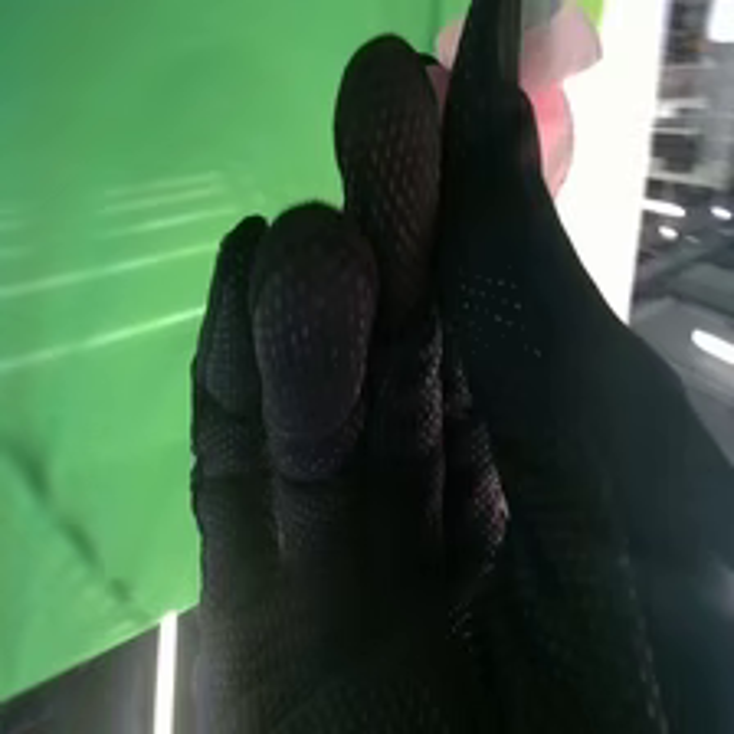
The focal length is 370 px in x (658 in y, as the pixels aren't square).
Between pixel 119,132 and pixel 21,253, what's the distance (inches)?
11.2 in.
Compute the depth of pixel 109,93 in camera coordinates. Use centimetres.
88.9 cm.
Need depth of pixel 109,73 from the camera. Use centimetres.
87.9 cm.
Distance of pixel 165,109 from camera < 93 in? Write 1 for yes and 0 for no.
1
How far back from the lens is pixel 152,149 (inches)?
37.7 in.
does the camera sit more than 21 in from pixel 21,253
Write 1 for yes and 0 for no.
1
